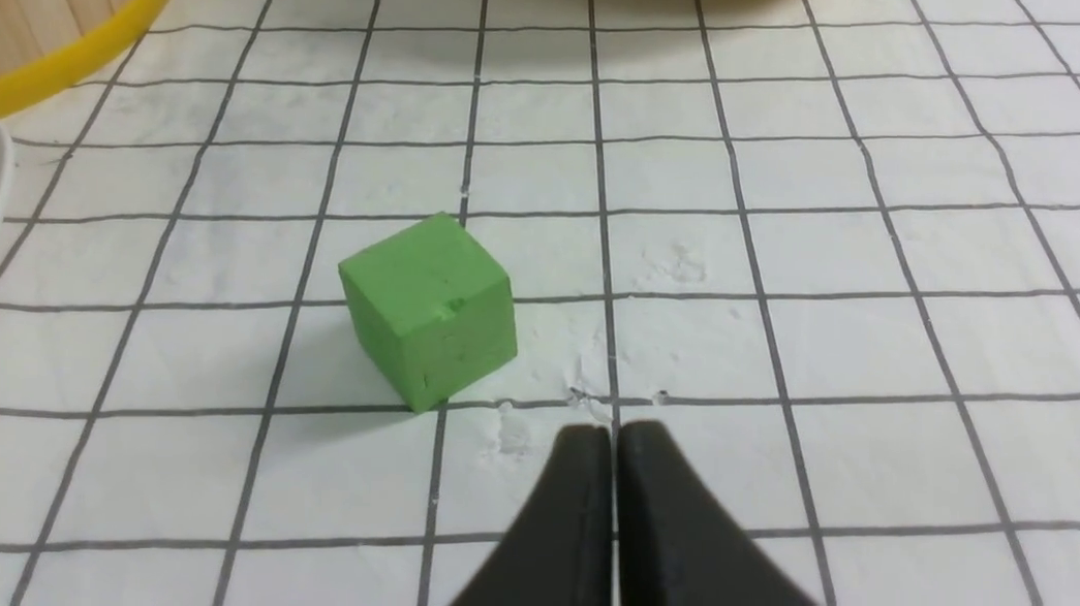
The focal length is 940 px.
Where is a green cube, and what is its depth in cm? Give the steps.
Location: (426, 284)
Endpoints: (390, 236), (477, 380)
Apparent size = sqrt((477 - 390)**2 + (380 - 236)**2) = 168 px
True size ~ 4.7 cm
Distance from the camera = focal length * true size / apparent size = 940 * 4.7 / 168 = 26.3 cm
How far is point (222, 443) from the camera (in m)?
0.254
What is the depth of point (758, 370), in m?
0.271
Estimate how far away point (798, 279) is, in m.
0.297
